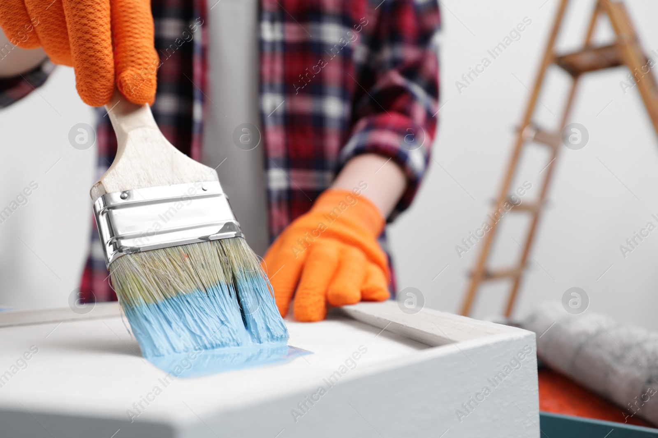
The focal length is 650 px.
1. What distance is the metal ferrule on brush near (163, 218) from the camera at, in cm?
31.6cm
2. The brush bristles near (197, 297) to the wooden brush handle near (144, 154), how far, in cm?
7.9cm
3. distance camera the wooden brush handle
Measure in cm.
33.2cm
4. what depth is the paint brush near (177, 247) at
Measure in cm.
32.1cm
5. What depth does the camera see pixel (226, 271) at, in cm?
33.4cm
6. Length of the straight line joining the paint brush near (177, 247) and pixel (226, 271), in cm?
2.8cm
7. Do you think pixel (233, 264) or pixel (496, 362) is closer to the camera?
Pixel (496, 362)
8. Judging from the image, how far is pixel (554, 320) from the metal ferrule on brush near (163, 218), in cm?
28.5cm
